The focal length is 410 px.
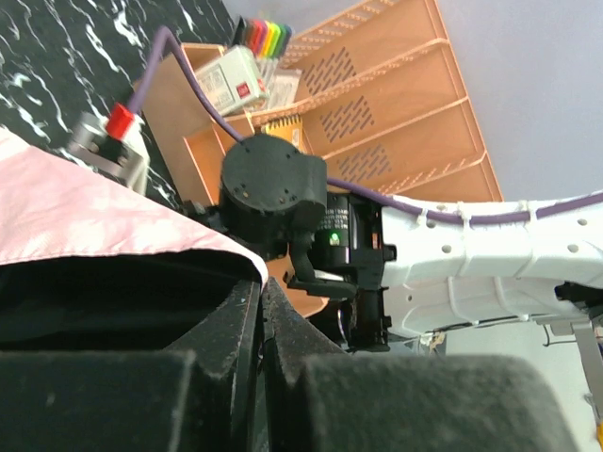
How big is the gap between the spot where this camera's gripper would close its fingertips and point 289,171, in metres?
0.122

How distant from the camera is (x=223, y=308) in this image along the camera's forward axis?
10.5 centimetres

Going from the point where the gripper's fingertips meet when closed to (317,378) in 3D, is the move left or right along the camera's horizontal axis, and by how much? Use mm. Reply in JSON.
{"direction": "right", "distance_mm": 17}

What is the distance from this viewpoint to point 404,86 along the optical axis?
2.040 feet

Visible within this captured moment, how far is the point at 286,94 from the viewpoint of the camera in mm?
648

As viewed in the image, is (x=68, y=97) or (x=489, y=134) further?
(x=489, y=134)

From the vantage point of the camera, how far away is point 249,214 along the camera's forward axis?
251 mm

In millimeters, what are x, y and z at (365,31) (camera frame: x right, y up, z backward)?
(93, 289, -615)

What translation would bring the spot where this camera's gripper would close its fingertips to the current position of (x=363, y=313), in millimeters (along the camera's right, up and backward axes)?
(93, -91, -375)

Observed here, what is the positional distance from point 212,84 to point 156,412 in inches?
16.95

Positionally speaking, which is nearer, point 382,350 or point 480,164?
point 382,350

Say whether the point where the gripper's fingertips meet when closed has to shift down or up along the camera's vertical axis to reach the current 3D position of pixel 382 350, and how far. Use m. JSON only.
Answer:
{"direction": "down", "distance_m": 0.139}

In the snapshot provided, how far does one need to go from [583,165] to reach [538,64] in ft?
0.543

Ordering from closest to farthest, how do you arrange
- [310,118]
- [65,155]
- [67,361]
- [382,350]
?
[67,361] → [65,155] → [382,350] → [310,118]

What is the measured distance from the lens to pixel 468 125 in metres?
0.601

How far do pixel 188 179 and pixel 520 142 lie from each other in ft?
1.632

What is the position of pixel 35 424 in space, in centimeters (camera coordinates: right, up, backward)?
(-2.0, -1.5, -2.9)

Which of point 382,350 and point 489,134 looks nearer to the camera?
point 382,350

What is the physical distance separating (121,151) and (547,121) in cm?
60.2

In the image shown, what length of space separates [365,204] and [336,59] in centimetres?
39.8

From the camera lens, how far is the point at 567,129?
609 millimetres

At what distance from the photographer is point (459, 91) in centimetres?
59.4

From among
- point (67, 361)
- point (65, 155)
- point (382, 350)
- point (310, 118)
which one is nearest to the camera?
point (67, 361)

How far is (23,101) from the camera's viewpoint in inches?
13.32

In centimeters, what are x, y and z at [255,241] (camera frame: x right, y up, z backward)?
(-3.2, -1.1, -28.4)

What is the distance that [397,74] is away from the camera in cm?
62.0

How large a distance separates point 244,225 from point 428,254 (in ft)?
0.463
